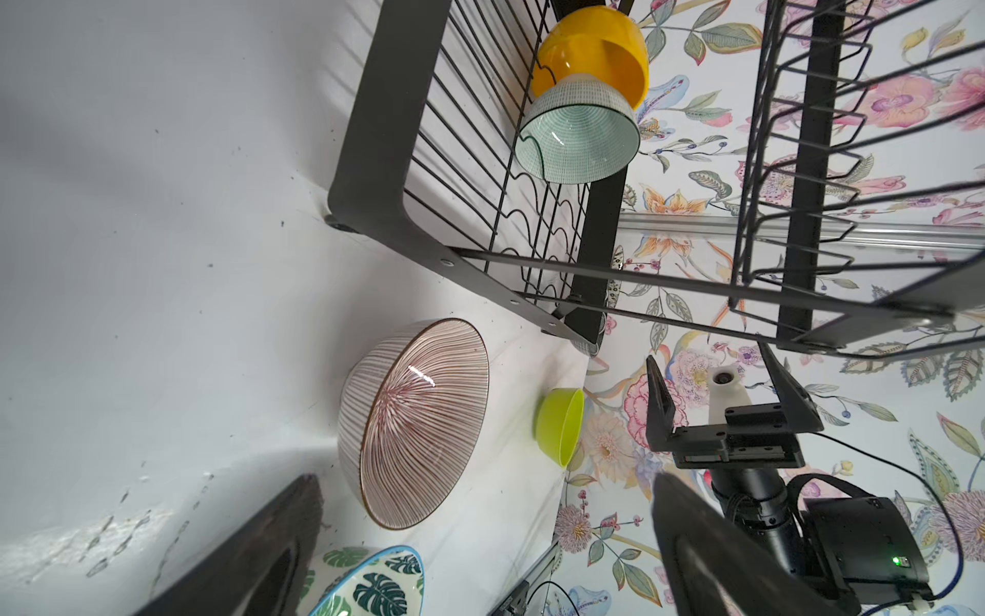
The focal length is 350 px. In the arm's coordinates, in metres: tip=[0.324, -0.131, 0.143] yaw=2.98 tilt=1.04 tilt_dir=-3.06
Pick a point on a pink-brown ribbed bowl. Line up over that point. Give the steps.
Pink-brown ribbed bowl: pixel (415, 390)
Where the gripper would land: (234, 376)
Gap right in the image ≈ 0.102 m
Gap up in the image ≈ -0.050 m
Image right, in the arm's axes = (cos(yaw), sin(yaw)) = (cos(2.98), sin(2.98)) = (-0.987, 0.161)
Image up, in the arm's axes = (-sin(yaw), cos(yaw)) = (-0.161, -0.987)
Move = gap right × image right + gap up × image up = 0.102 × (-0.987, 0.161) + (-0.050) × (-0.161, -0.987) = (-0.093, 0.066) m
Goal = tip + move = (0.324, -0.131) + (-0.093, 0.066) = (0.231, -0.065) m
Length of the move = √((-0.093)² + 0.066²) = 0.114 m
Lined up before moving (within 0.02 m)? 0.114 ≥ 0.02, so no
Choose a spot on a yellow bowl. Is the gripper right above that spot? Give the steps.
Yellow bowl: pixel (593, 43)
Where the gripper would land: (234, 376)
Gap right in the image ≈ 0.281 m
Gap up in the image ≈ 0.199 m
Image right, in the arm's axes = (cos(yaw), sin(yaw)) = (cos(2.98), sin(2.98)) = (-0.987, 0.161)
Image up, in the arm's axes = (-sin(yaw), cos(yaw)) = (-0.161, -0.987)
Move = gap right × image right + gap up × image up = 0.281 × (-0.987, 0.161) + 0.199 × (-0.161, -0.987) = (-0.309, -0.151) m
Goal = tip + move = (0.324, -0.131) + (-0.309, -0.151) = (0.015, -0.282) m
Length of the move = √((-0.309)² + (-0.151)²) = 0.344 m
Lined up (within 0.02 m)? 0.344 ≥ 0.02, so no
